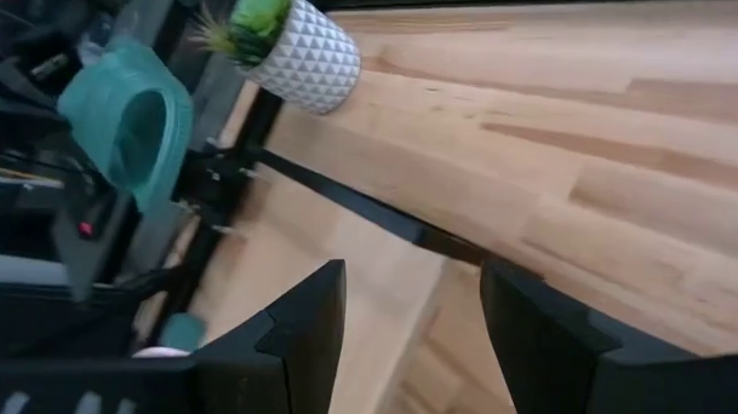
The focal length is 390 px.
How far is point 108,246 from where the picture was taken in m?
0.96

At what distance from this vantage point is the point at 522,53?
399 millimetres

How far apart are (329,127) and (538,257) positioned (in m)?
0.37

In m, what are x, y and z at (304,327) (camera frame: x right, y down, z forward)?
(-0.011, 0.020, 0.067)

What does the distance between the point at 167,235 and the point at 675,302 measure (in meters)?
0.91

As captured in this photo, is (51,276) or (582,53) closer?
(582,53)

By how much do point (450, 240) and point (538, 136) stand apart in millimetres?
206

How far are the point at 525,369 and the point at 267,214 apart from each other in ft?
0.98

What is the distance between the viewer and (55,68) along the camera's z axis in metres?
0.39

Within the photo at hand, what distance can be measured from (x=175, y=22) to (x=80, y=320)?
2.291ft

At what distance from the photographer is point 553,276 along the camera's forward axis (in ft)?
1.04

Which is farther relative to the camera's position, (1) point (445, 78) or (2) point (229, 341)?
(1) point (445, 78)

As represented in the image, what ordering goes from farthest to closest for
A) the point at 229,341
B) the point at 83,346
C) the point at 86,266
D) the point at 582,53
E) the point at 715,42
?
the point at 86,266 > the point at 83,346 > the point at 582,53 > the point at 715,42 > the point at 229,341

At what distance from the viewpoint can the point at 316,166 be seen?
58.6 cm

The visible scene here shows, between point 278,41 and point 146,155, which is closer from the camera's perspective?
point 146,155

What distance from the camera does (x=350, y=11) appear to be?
0.64 m

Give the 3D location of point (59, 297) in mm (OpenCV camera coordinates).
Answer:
(-2333, 682, 2998)

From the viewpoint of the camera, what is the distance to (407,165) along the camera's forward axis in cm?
46.3

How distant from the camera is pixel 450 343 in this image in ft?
1.19

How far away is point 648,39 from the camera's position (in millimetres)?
320

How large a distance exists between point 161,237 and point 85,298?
10.08 inches

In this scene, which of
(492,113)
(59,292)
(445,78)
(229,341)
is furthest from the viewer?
(59,292)

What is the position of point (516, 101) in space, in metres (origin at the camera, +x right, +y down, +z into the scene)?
(0.148, -0.106, 0.388)
